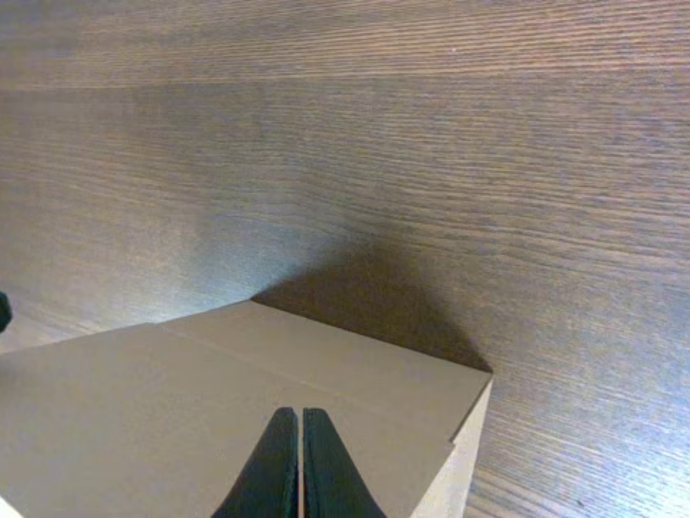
[request] Which is closer: the point at 180,399, the point at 391,274?
[reply] point at 180,399
[request] What depth would a depth sensor at the camera report for the point at 65,402? [centimeters] Digits only.
[reply] 18.0
[request] Give me the depth of the point at 220,278. [centimeters] Digits only.
[reply] 38.3
